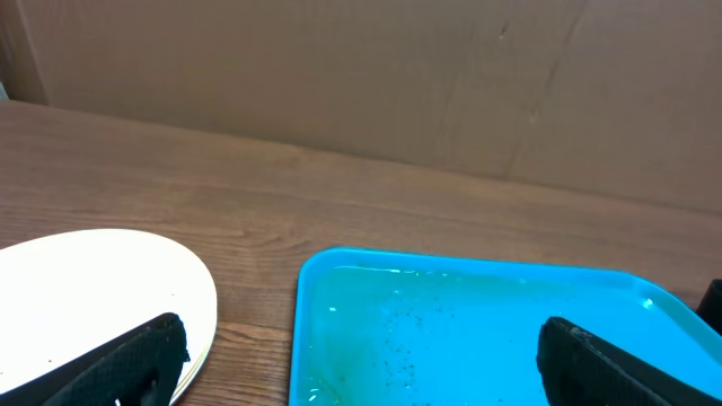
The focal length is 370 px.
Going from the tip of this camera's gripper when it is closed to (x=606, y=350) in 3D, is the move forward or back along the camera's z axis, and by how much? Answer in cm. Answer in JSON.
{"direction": "back", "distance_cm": 2.2}

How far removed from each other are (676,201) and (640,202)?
7.4cm

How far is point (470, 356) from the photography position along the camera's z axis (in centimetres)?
29.9

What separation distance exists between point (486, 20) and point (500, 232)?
0.297 m

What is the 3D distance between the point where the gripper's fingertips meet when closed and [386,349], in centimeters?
21.3

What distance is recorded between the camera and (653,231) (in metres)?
0.578

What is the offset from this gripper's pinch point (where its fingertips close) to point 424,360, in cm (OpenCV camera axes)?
(5.0, 9.0, 19.2)

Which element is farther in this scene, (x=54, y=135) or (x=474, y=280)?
(x=54, y=135)

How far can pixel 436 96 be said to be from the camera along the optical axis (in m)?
0.571

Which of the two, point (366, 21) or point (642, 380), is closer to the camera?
point (642, 380)

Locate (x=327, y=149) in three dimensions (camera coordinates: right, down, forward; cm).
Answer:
(-5.9, -9.2, 62.4)

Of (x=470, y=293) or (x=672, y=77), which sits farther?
(x=672, y=77)

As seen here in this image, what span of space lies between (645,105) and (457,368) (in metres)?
0.556

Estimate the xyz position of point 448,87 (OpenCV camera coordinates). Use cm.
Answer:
(13.2, -17.9, 56.3)

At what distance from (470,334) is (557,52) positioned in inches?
17.48

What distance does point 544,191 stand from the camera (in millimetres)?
637

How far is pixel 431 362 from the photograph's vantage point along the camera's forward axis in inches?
11.33

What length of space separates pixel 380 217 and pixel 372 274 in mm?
117

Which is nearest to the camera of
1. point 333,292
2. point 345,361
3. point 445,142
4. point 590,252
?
point 345,361

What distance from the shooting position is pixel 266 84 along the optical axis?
567 mm

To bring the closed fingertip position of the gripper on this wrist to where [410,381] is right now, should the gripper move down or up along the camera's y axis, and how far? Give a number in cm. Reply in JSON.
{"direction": "down", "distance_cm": 9.8}

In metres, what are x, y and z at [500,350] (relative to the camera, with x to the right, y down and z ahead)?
(0.117, 0.125, 0.310)

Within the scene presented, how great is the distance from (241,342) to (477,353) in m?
0.189

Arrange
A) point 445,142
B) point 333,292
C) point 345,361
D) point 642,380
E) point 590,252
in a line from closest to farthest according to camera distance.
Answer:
1. point 642,380
2. point 345,361
3. point 333,292
4. point 590,252
5. point 445,142

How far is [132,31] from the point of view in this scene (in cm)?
53.1

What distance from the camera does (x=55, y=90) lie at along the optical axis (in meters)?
0.583

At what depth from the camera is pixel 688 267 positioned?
498mm
